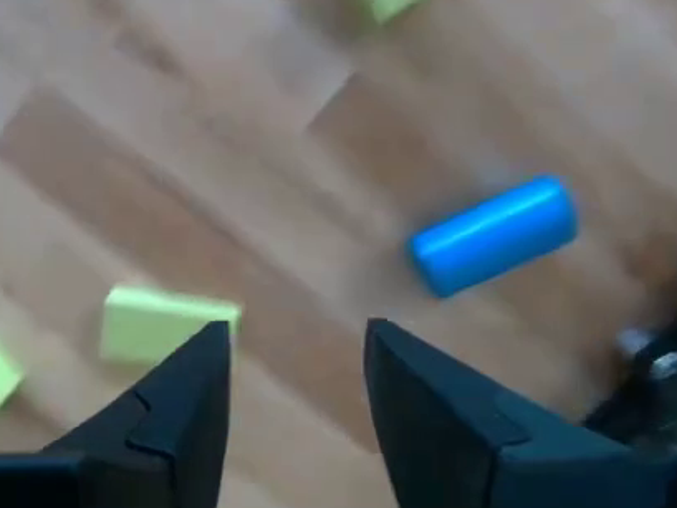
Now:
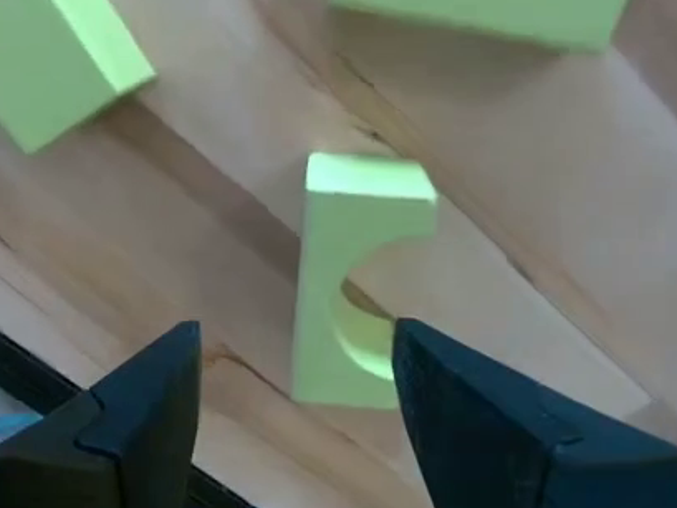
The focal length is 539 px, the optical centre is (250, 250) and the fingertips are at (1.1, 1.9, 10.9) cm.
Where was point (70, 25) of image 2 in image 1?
out of view
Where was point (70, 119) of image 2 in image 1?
out of view
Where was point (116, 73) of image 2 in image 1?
[1, 386]
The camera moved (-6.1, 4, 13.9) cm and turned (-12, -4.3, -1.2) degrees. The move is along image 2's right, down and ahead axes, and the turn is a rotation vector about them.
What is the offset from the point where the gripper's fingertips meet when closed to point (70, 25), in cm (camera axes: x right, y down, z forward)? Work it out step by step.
Same point in image 1: out of view, so can't triangulate
Depth ≈ 11.3 cm
Right of the camera = (x − centre x) × depth / focal length = (70 − 250) × 11.3 / 539 = -3.8 cm
Down from the camera = (y − centre y) × depth / focal length = (25 − 250) × 11.3 / 539 = -4.7 cm
From the fingertips = (right, down, depth) − fingertips = (-3.8, -4.7, 11.3) − (1.1, 1.9, 10.9) = (-4.9, -6.6, 0.4) cm
Would closing now pinch that exact spot? no
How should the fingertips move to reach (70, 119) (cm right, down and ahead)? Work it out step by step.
Same point in image 1: out of view, so can't triangulate
Depth ≈ 12.1 cm
Right of the camera = (x − centre x) × depth / focal length = (70 − 250) × 12.1 / 539 = -4.0 cm
Down from the camera = (y − centre y) × depth / focal length = (119 − 250) × 12.1 / 539 = -2.9 cm
From the fingertips = (right, down, depth) − fingertips = (-4.0, -2.9, 12.1) − (1.1, 1.9, 10.9) = (-5.1, -4.8, 1.2) cm
Would closing now pinch that exact spot? no
